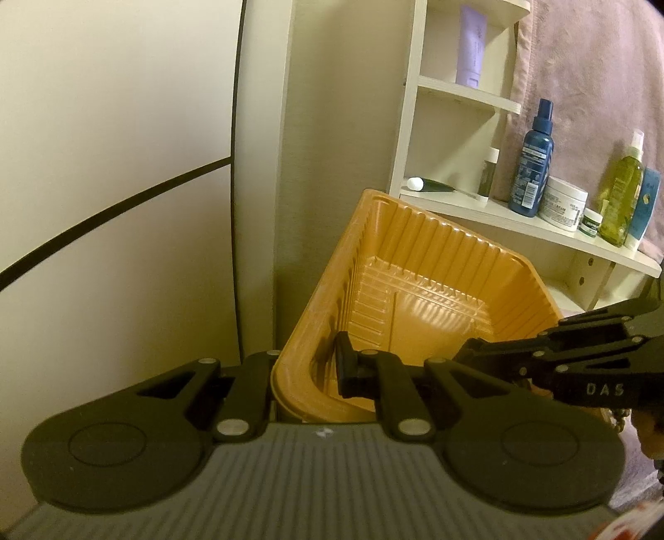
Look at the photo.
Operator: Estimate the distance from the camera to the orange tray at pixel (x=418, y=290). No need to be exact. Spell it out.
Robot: Twenty-nine centimetres
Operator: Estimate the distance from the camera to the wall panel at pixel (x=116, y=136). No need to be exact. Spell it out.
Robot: Nineteen centimetres
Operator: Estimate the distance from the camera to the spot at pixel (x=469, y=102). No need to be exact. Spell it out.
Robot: Twenty-nine centimetres
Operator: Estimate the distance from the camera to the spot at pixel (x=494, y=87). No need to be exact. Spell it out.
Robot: Thirty centimetres
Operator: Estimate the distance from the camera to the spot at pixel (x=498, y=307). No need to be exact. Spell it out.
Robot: Twenty-nine centimetres
